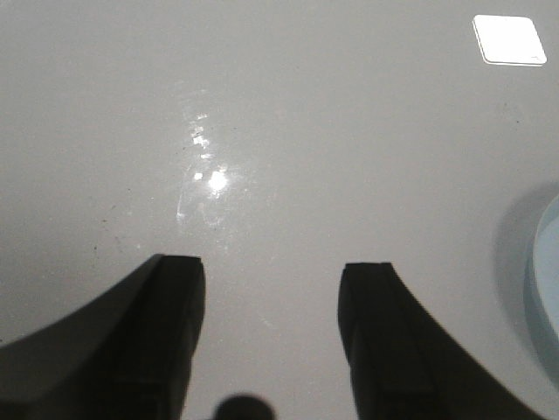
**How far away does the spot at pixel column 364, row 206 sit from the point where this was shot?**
Around 33.2 cm

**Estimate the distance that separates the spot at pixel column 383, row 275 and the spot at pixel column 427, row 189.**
Around 25.4 cm

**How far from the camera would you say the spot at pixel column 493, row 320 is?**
Around 29.7 cm

